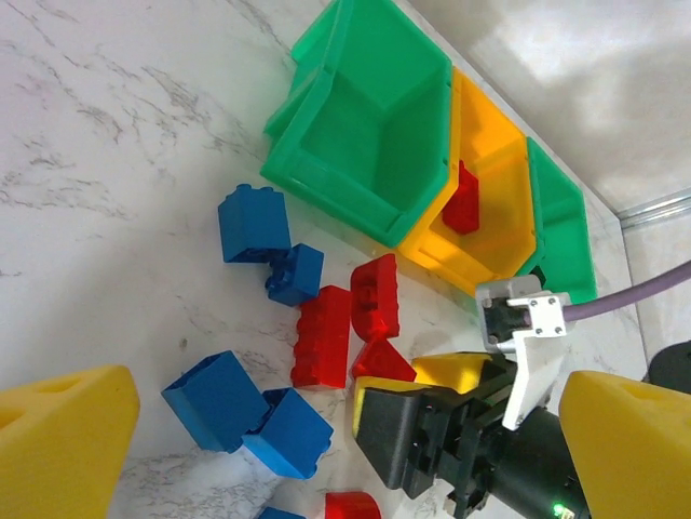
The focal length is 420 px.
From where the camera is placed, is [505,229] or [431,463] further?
[505,229]

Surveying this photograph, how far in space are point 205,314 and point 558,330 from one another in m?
0.188

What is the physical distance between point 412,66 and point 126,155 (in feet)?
0.841

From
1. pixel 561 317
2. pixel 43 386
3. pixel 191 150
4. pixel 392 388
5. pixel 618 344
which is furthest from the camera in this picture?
pixel 618 344

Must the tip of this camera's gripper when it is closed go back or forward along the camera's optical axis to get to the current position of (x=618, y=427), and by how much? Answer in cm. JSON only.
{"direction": "back", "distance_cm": 1.9}

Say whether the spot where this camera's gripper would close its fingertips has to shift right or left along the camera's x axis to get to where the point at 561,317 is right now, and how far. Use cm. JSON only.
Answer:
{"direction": "right", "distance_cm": 9.2}

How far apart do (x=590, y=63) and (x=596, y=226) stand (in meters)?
0.282

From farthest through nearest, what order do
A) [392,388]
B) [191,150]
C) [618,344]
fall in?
[618,344] > [191,150] > [392,388]

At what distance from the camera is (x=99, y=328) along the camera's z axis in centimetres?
21.3

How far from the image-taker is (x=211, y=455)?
229 millimetres

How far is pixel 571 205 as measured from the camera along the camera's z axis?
0.491m

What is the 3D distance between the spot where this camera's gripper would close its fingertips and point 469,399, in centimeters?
15.5

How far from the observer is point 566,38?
568 millimetres

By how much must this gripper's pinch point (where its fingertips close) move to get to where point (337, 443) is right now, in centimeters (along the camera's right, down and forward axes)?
(-0.5, 9.4, 18.5)

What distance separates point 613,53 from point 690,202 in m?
0.387

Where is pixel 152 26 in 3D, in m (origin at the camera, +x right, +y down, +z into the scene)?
(-0.130, -0.157, 0.284)

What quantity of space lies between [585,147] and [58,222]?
2.576ft

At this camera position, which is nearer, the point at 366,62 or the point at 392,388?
the point at 392,388

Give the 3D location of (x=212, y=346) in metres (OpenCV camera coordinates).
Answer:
(-0.077, 0.052, 0.247)

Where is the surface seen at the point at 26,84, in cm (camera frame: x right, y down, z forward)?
(-17.0, -9.2, 22.4)

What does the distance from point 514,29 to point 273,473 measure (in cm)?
60.6

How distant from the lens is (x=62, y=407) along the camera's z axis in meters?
0.073

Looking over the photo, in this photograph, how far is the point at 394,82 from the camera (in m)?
0.395

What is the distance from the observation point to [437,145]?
326mm

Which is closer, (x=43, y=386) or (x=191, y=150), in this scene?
(x=43, y=386)

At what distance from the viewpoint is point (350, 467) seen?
28.2 cm

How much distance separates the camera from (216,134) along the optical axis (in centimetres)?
29.2
